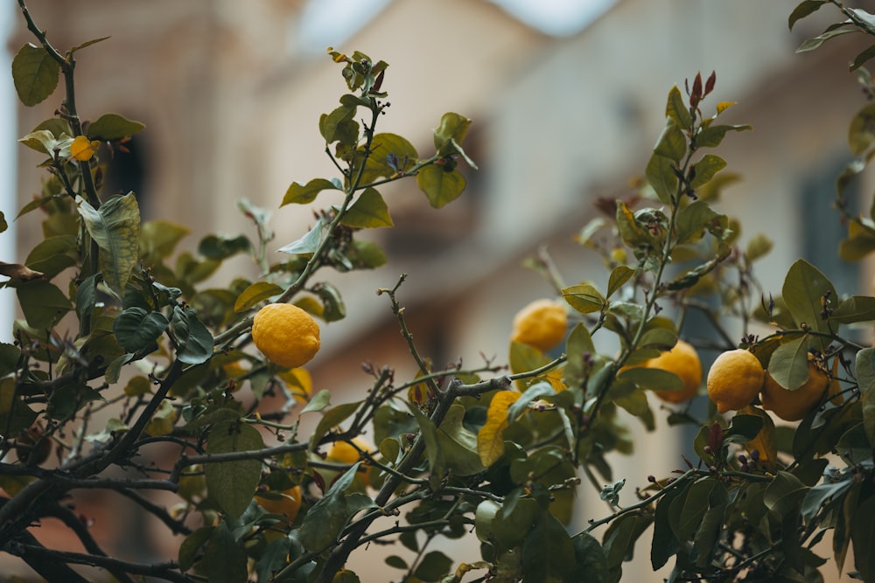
**Question:** narrower than 0.1 m, the ripe lemon seen at (285, 335)?
A: Yes
B: No
**Answer:** A

**Question:** Need depth of the green leaf seen at (115, 236) from the camera.
A: 1.5 m
B: 2.7 m
C: 5.0 m
D: 9.2 m
**Answer:** A

